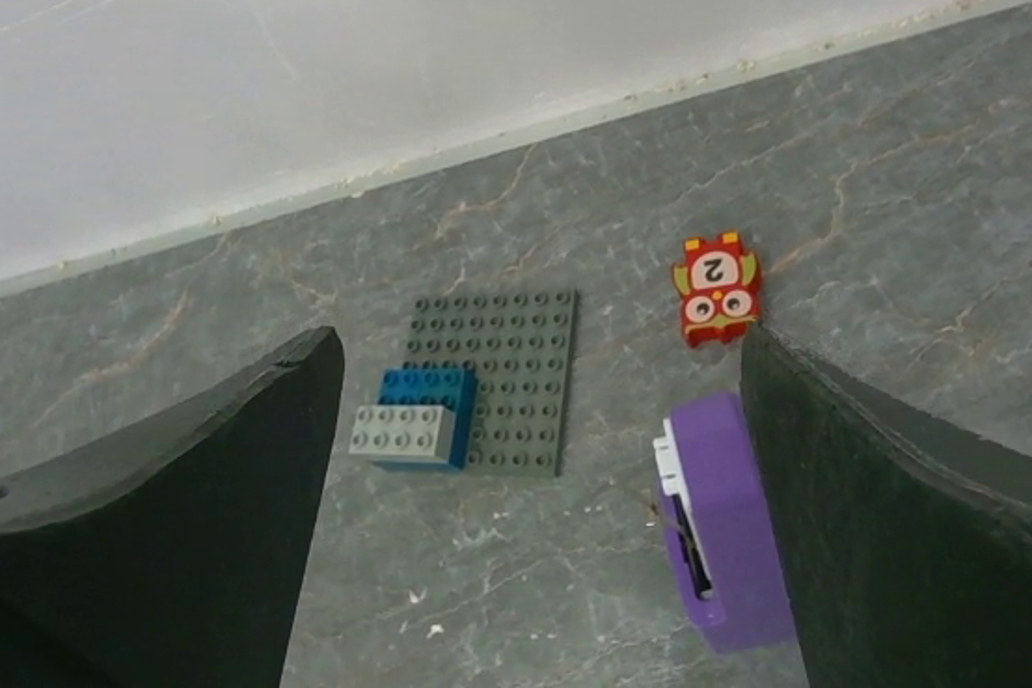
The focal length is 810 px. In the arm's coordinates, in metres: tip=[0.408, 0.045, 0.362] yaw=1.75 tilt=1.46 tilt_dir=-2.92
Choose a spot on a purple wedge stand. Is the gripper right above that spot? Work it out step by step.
Purple wedge stand: pixel (733, 597)
Going straight down, the gripper lands at: (730, 546)
Error right in the image ~ -0.015 m
Error up in the image ~ -0.004 m
Image right, in the arm's axes = (cos(yaw), sin(yaw)) = (cos(1.75), sin(1.75)) = (-0.178, 0.984)
Image up, in the arm's axes = (-sin(yaw), cos(yaw)) = (-0.984, -0.178)
Move = error right * image right + error up * image up = -0.015 * (-0.178, 0.984) + (-0.004) * (-0.984, -0.178) = (0.007, -0.014) m
Goal = tip + move = (0.408, 0.045) + (0.007, -0.014) = (0.415, 0.031) m
Length of the move = sqrt(0.007**2 + (-0.014)**2) = 0.016 m
Lined up (within 0.02 m)? 0.016 < 0.02, so yes
